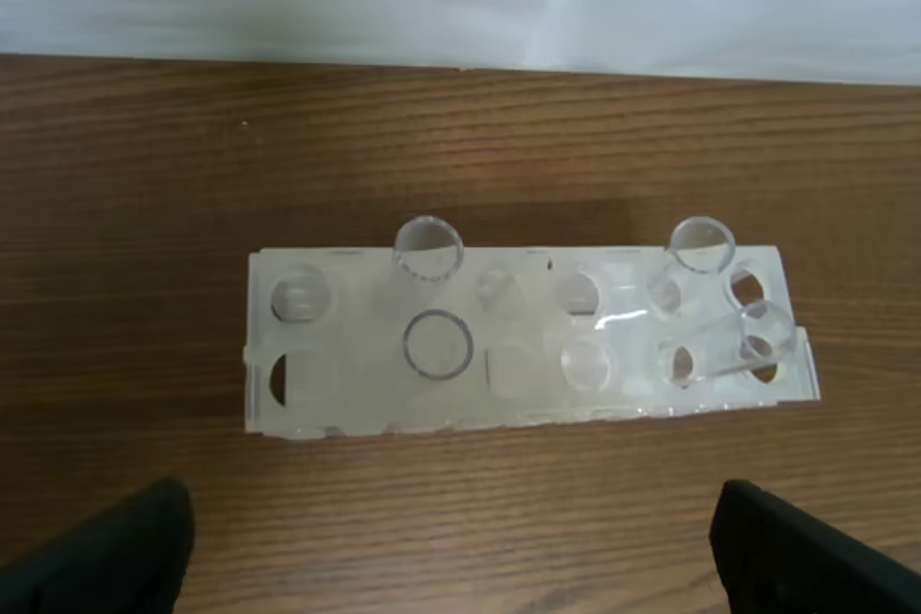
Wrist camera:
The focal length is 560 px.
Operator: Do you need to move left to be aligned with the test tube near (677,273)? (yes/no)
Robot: no
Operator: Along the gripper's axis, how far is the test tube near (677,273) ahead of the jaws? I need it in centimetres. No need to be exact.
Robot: I'd say 11 cm.
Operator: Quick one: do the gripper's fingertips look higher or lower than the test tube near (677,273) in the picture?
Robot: The gripper's fingertips are lower in the picture.
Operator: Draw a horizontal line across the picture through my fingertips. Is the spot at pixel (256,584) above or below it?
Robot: The spot at pixel (256,584) appears below the fingertips in the picture.
